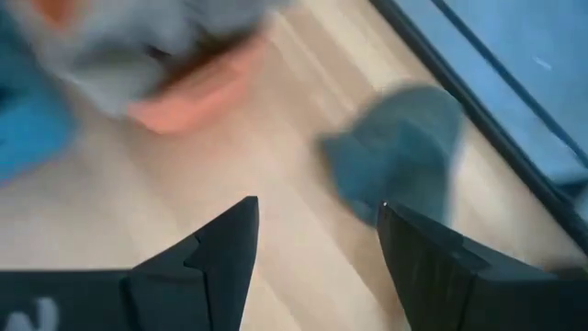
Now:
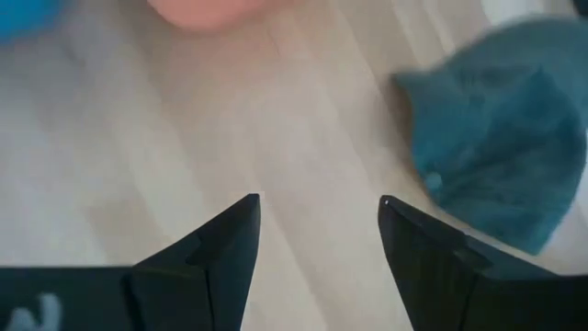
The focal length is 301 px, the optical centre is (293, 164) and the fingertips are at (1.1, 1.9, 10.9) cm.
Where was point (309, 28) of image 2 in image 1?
[254, 119]
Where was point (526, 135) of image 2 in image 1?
[413, 166]
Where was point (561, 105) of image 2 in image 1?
[429, 141]
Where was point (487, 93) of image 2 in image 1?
[377, 144]
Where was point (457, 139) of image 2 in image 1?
[366, 176]
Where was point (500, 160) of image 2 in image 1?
[400, 185]
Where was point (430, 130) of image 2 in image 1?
[345, 172]
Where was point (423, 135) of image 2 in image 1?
[341, 177]
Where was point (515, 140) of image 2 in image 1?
[407, 171]
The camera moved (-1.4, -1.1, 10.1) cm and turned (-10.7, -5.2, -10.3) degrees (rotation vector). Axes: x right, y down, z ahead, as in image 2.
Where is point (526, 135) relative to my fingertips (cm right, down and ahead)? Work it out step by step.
Same point in image 1: (413, 166)
Lens distortion: small
Without the rotation = (413, 166) rotated by (10.7, 5.2, 10.3) degrees = (450, 134)
Disparity in x = 450 − 526 = -76 px
Pixels from centre = 450 − 293 = 157 px
Depth = (focal length × move right − pixels from centre × move ahead) / disparity = (301 × (-1.4) − 157 × 10.1) / (-76) = (-421.4 − 1585.7) / (-76) = -2007.1 / (-76) = 26.4 cm
Right of the camera ≈ 20.8 cm
Down from the camera ≈ -2.5 cm
From the fingertips = (right, down, depth) − fingertips = (20.8, -2.5, 26.4) − (1.1, 1.9, 10.9) = (19.7, -4.4, 15.5) cm
If I closed now, would that point be between the fingertips? no
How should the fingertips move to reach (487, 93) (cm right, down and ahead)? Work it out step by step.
Same point in image 1: (377, 144)
Lens distortion: small
Without the rotation = (377, 144) rotated by (10.7, 5.2, 10.3) degrees = (417, 104)
Disparity in x = 417 − 487 = -70 px
Pixels from centre = 417 − 293 = 124 px
Depth = (focal length × move right − pixels from centre × move ahead) / disparity = (301 × (-1.4) − 124 × 10.1) / (-70) = (-421.4 − 1252.4) / (-70) = -1673.8 / (-70) = 23.9 cm
Right of the camera ≈ 15.6 cm
Down from the camera ≈ -5.7 cm
From the fingertips = (right, down, depth) − fingertips = (15.6, -5.7, 23.9) − (1.1, 1.9, 10.9) = (14.5, -7.6, 13.0) cm
If I closed now, would that point be between the fingertips? no
